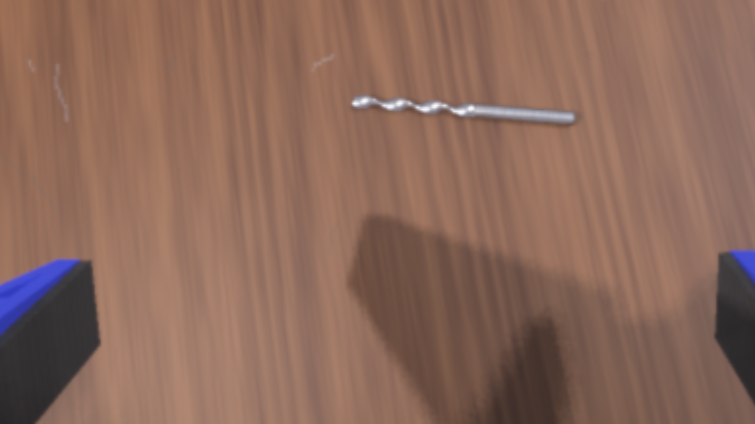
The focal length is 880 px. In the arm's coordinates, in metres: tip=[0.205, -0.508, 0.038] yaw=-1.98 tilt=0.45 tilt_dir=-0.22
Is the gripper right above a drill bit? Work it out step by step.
Drill bit: pixel (471, 111)
Spot straight below the gripper: (448, 298)
Error right in the picture ≈ 0.007 m
Error up in the picture ≈ 0.047 m
Picture right, in the arm's axes = (cos(yaw), sin(yaw)) = (cos(-1.98), sin(-1.98)) = (-0.398, -0.917)
Picture up, in the arm's axes = (-sin(yaw), cos(yaw)) = (0.917, -0.398)
Move = error right × picture right + error up × picture up = 0.007 × (-0.398, -0.917) + 0.047 × (0.917, -0.398) = (0.040, -0.025) m
Goal = tip + move = (0.205, -0.508) + (0.040, -0.025) = (0.245, -0.533) m
Length of the move = √(0.040² + (-0.025)²) = 0.047 m
Lined up (within 0.02 m)? 0.047 ≥ 0.02, so no
